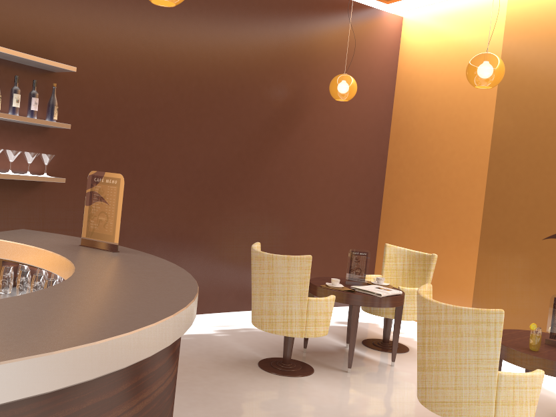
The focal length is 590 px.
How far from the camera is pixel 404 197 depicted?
7.31 meters

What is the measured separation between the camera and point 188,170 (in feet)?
19.2

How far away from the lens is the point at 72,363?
1.46 metres

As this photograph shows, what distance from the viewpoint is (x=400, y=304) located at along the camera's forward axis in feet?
17.3

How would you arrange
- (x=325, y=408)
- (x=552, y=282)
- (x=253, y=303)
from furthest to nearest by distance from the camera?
(x=552, y=282), (x=253, y=303), (x=325, y=408)

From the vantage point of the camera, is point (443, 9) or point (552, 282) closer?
point (552, 282)

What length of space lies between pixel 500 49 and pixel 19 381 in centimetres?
612

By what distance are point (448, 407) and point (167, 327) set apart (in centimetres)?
209

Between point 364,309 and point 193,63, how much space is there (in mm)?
2993

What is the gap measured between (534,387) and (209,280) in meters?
3.59

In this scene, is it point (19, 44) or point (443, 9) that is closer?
point (19, 44)

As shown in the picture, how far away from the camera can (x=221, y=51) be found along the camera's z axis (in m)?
5.98

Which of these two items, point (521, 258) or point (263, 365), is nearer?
point (263, 365)

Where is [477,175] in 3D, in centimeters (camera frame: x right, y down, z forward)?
(214, -36, 644)

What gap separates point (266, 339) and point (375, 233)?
94.4 inches

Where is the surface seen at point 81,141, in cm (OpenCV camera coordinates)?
(-166, -56, 492)

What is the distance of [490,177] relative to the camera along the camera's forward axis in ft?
20.7

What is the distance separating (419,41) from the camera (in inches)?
286

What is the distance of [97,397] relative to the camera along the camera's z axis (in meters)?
1.63

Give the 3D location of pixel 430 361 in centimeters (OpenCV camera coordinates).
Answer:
(87, 87, 344)

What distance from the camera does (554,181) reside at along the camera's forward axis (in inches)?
225

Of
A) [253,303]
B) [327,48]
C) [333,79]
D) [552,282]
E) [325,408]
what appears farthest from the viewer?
[327,48]

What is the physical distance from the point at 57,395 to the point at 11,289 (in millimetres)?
1796
